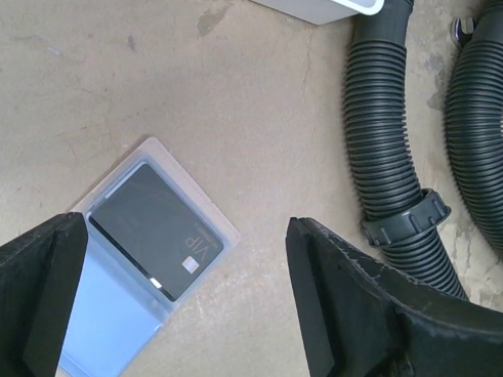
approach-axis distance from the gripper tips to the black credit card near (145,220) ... 9.2cm
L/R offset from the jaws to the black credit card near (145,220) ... 3.6cm left
